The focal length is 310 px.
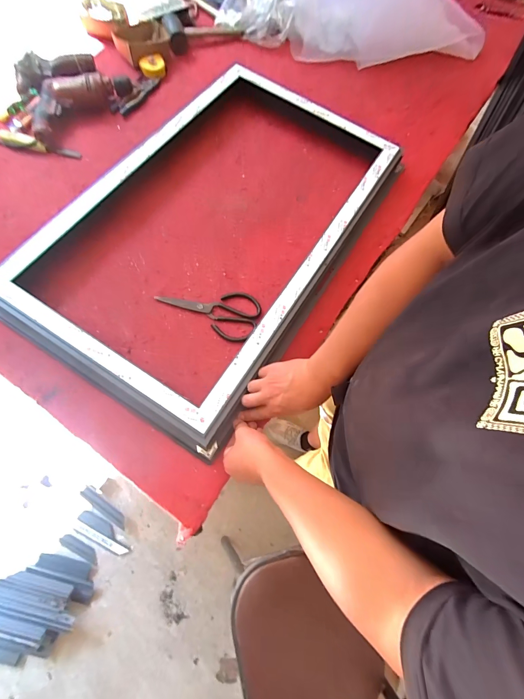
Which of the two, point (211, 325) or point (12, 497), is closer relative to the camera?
point (211, 325)

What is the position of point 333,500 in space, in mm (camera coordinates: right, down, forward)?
(88, 187, 385)

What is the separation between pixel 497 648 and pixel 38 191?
42.06 inches

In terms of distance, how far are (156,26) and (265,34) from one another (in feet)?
1.215

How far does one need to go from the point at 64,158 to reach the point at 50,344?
0.537m

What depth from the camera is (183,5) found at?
3.618 ft

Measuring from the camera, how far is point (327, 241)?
2.272 feet

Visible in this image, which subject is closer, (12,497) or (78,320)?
(78,320)

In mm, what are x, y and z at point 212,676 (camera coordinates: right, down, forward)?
(-180, 1176, 1104)

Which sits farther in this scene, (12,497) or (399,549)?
(12,497)

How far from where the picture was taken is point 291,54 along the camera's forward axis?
43.95 inches

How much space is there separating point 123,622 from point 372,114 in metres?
1.979

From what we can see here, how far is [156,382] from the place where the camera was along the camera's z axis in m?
0.560

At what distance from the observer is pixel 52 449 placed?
1326mm

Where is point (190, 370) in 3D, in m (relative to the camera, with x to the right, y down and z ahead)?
(-0.147, 0.043, 0.632)

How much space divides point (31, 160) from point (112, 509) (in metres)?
1.216

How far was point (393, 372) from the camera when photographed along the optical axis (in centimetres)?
31.8

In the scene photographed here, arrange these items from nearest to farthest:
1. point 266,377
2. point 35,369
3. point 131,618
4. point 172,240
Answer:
point 266,377 < point 35,369 < point 172,240 < point 131,618

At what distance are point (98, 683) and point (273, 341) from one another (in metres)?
1.383

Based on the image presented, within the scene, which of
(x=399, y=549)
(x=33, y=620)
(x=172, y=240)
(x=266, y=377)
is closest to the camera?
(x=399, y=549)

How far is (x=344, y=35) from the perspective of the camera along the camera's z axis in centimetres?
105.6

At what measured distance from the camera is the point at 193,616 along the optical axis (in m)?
1.168

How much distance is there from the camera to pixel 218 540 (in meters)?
1.264
